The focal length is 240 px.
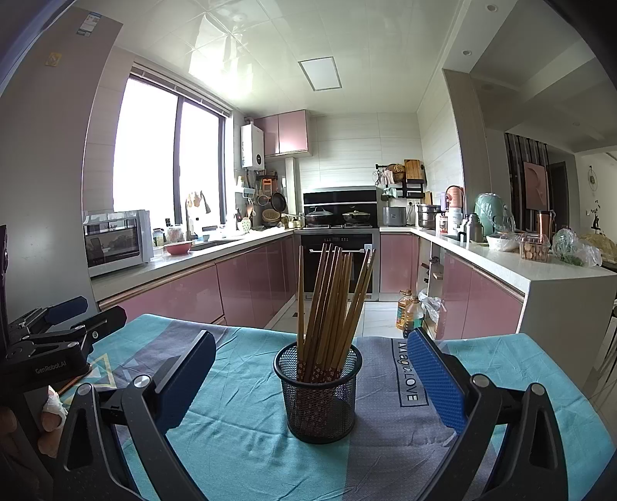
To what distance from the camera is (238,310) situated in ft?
4.62

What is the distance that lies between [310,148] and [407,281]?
6.067ft

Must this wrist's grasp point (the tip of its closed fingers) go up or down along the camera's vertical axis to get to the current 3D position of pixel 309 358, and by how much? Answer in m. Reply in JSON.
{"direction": "down", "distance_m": 0.063}

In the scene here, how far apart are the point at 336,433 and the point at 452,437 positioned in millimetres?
130

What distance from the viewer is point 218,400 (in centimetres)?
26.5

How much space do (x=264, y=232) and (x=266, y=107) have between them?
150.2cm

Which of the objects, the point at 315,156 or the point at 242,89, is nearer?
the point at 242,89

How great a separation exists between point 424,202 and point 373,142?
3.121 feet

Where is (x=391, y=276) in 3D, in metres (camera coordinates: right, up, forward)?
(0.832, -0.096, 2.317)

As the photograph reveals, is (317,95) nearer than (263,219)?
Yes

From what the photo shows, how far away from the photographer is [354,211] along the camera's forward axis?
2.44 metres

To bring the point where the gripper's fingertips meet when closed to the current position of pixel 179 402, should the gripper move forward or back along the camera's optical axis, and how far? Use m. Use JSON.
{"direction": "back", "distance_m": 0.061}

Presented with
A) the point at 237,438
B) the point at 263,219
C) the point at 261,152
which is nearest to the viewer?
the point at 237,438

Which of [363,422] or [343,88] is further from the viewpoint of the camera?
[343,88]

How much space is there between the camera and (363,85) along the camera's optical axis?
5.825 ft

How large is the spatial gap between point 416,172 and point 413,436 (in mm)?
2816

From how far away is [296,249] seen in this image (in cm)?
249.4

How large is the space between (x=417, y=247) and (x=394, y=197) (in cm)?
82.8

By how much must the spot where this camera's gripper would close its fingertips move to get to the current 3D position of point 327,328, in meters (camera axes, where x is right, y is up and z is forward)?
(0.018, -0.030, 0.123)

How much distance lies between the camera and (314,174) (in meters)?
2.79

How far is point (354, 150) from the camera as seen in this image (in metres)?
2.60

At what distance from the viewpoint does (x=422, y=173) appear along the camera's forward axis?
2.41 m

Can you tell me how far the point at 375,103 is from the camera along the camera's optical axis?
2.17 meters

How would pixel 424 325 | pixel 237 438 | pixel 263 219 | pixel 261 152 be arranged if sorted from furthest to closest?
pixel 263 219 → pixel 261 152 → pixel 424 325 → pixel 237 438

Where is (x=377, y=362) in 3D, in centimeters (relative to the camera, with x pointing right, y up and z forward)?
(10.4, -14.6, 33.3)

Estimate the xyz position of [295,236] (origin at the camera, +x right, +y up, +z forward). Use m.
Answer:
(-0.156, 0.326, 2.479)

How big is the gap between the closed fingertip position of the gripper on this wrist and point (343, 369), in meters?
0.13
